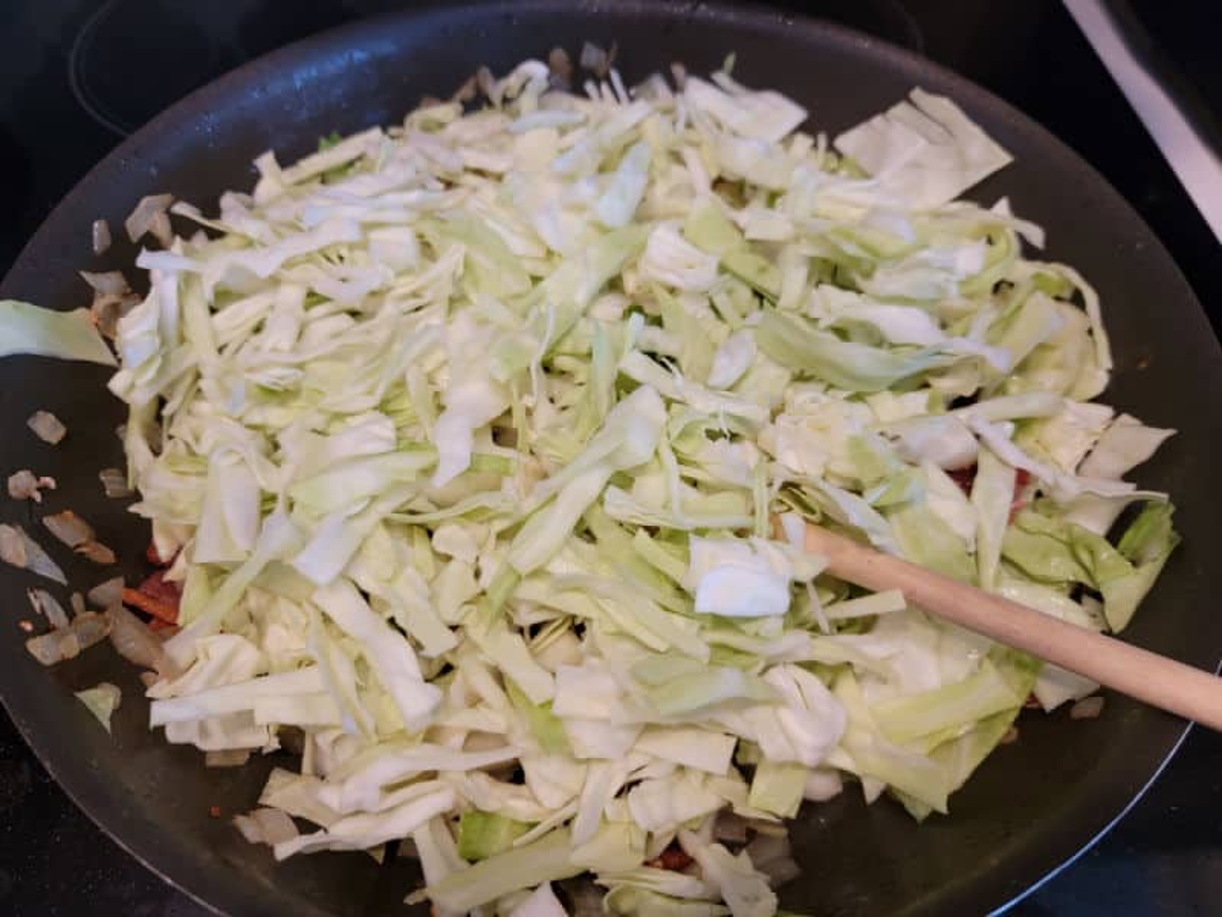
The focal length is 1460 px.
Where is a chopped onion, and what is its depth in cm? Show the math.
Position in the image: (69, 639)
Edges: (31, 654), (109, 622)
Size in the image = sqrt((109 - 31)^2 + (654 - 622)^2) = 84 px
Real size: about 2.1 cm
Depth = focal length * real size / size in the image = 1460 * 2.1 / 84 = 36.5 cm
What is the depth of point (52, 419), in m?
0.394
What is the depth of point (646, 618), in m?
0.358
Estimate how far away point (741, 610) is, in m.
0.350
